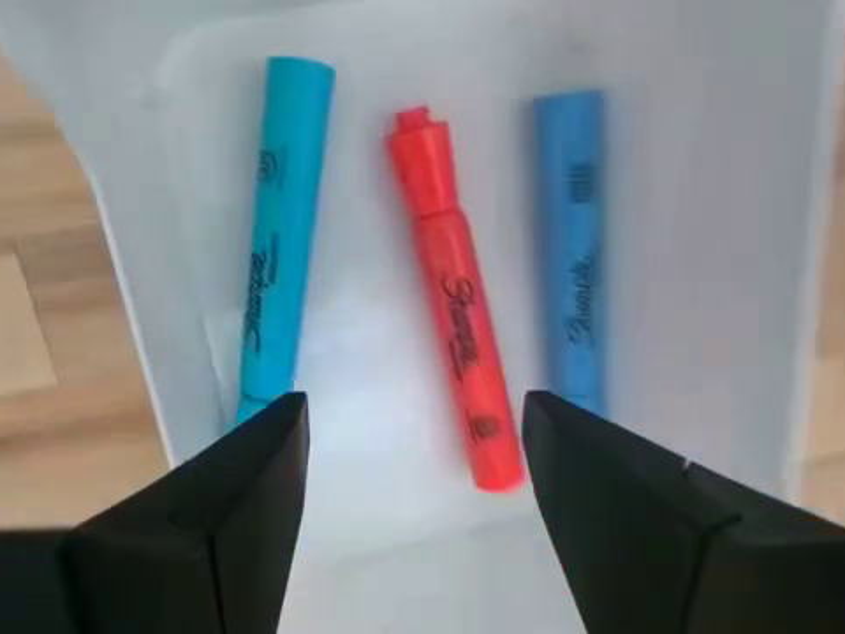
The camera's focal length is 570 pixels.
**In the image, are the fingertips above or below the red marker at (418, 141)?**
Below.

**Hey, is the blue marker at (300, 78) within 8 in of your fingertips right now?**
Yes.

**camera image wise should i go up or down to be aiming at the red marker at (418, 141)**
up

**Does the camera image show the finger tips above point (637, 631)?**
Yes.

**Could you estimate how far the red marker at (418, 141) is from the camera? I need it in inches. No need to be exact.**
6

